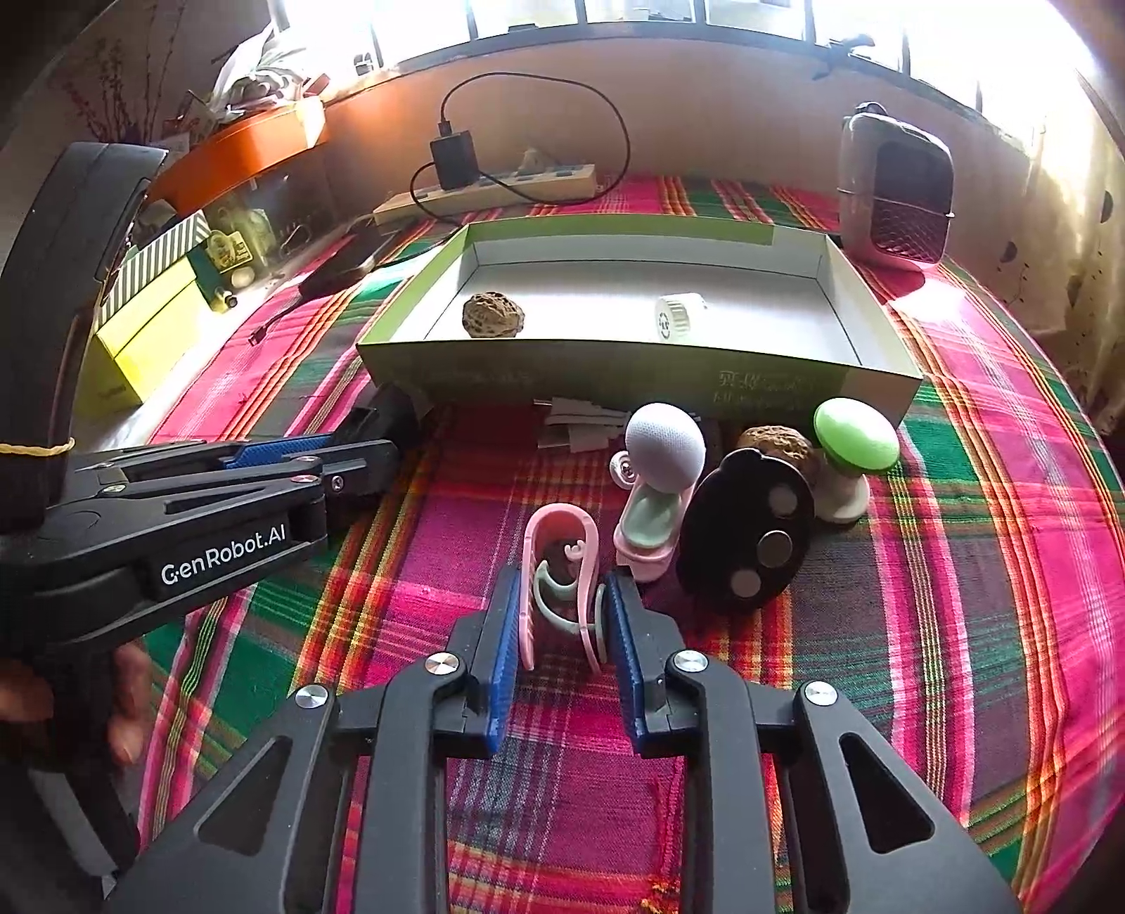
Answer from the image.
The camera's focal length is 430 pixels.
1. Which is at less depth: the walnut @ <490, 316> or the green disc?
The green disc
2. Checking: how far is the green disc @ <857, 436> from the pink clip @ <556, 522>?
10 centimeters
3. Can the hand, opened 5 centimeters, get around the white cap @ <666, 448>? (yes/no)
Yes
